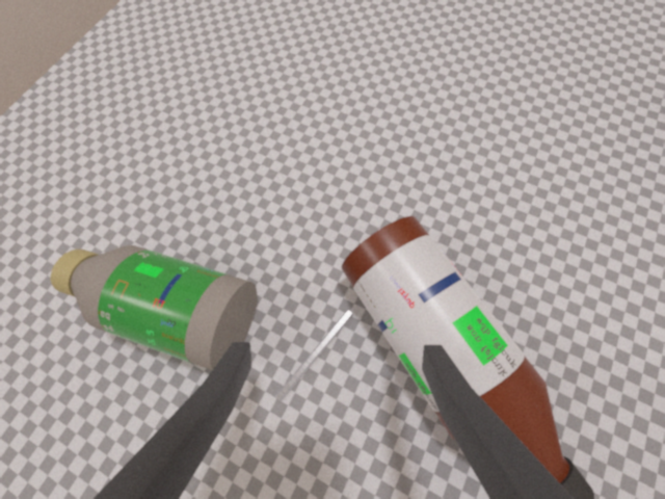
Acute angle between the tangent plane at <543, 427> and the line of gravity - 58 degrees
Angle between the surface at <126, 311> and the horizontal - 25 degrees
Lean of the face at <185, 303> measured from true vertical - 85 degrees
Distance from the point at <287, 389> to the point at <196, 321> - 2.9 inches
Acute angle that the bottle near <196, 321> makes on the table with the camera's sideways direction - 18 degrees
